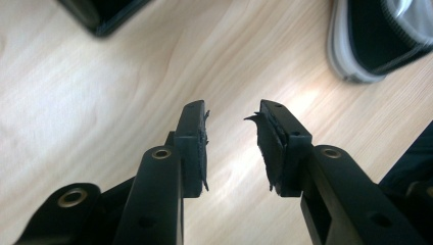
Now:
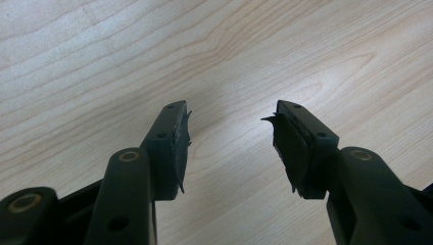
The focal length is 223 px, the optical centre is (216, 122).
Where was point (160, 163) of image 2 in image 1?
on the gripper
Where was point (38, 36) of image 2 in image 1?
[24, 198]
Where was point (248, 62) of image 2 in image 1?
hidden
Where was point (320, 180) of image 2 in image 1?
on the gripper
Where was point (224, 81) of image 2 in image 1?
hidden
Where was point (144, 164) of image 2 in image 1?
on the gripper
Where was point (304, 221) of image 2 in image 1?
out of view
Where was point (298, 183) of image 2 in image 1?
on the gripper
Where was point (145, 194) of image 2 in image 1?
on the gripper
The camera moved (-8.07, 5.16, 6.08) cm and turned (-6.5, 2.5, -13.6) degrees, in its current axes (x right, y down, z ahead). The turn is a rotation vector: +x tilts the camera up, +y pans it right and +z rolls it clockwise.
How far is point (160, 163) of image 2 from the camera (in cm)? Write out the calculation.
Match in image 1: it moves with the camera, so can't triangulate
Depth by eye ≈ 8.0 cm
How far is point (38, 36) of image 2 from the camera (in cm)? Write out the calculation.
Match in image 1: (24, 198)
Lens distortion: small
Corrected for the turn = (24, 198) rotated by (6.5, -2.5, 13.6) degrees = (1, 125)
Disparity in y = 125 − 36 = 89 px
Pixels from centre = 125 − 122 = 3 px
Depth = (focal length × move down − pixels from centre × move ahead) / disparity = (223 × 5.16 − 3 × 6.08) / 89 = (1150.68 − 18.24) / 89 = 1132.44 / 89 = 12.7 cm
